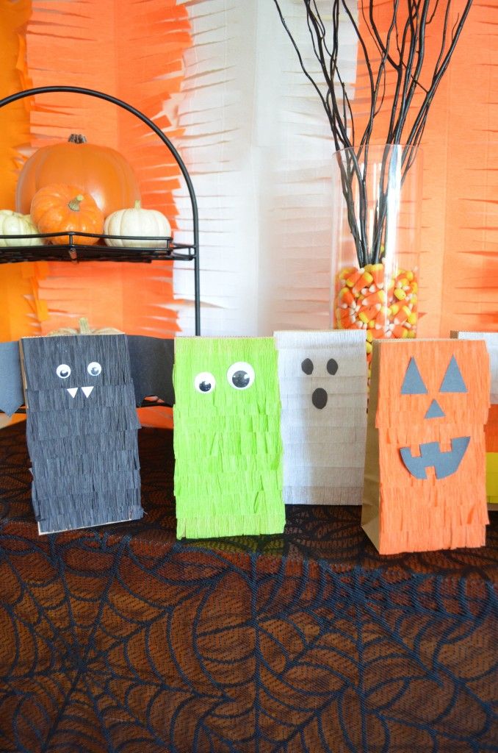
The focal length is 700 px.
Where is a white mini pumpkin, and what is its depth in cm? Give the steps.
Position in the image: (136, 227)
Opposite edges: (103, 226), (170, 229)
Size in the image = sqrt((170 - 103)^2 + (229 - 226)^2) = 67 px
Physical size ≈ 9.1 cm
Depth = focal length * physical size / size in the image = 700 * 9.1 / 67 = 95.1 cm
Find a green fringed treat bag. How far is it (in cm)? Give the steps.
Position in the image: (227, 437)
Opposite edges: (224, 337), (230, 534)
Size in the image = sqrt((230 - 224)^2 + (534 - 337)^2) = 197 px
Physical size ≈ 20.9 cm
Depth = focal length * physical size / size in the image = 700 * 20.9 / 197 = 74.3 cm
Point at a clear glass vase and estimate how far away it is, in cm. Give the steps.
Position in the image: (377, 240)
Opposite edges: (369, 359), (378, 147)
Size in the image = sqrt((378 - 369)^2 + (359 - 147)^2) = 212 px
Physical size ≈ 26.1 cm
Depth = focal length * physical size / size in the image = 700 * 26.1 / 212 = 86.2 cm
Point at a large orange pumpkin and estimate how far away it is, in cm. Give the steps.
Position in the image: (81, 173)
Opposite edges: (22, 169), (136, 180)
Size in the image = sqrt((136 - 22)^2 + (180 - 169)^2) = 115 px
Physical size ≈ 16.4 cm
Depth = focal length * physical size / size in the image = 700 * 16.4 / 115 = 99.8 cm
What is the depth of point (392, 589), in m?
0.68
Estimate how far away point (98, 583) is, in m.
0.74
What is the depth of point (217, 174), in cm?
108.8
